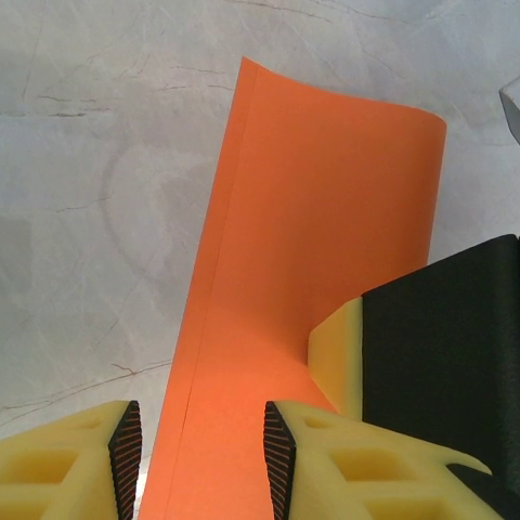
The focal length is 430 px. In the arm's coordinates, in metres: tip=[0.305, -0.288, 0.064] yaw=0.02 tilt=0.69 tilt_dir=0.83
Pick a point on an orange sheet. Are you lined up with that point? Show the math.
Orange sheet: at (314, 217)
Going straight down, the gripper lands at: (128, 378)
Error right in the image ~ 0.073 m
Error up in the image ~ 0.054 m
Image right, in the arm's axes = (cos(yaw), sin(yaw)) = (cos(0.02), sin(0.02)) = (1.000, 0.020)
Image up, in the arm's axes = (-sin(yaw), cos(yaw)) = (-0.020, 1.000)
Move = error right * image right + error up * image up = 0.073 * (1.000, 0.020) + 0.054 * (-0.020, 1.000) = (0.072, 0.055) m
Goal = tip + move = (0.305, -0.288) + (0.072, 0.055) = (0.377, -0.233) m
Distance to move = sqrt(0.072**2 + 0.055**2) = 0.091 m
Lined up (within 0.02 m)? 0.091 >= 0.02, so no
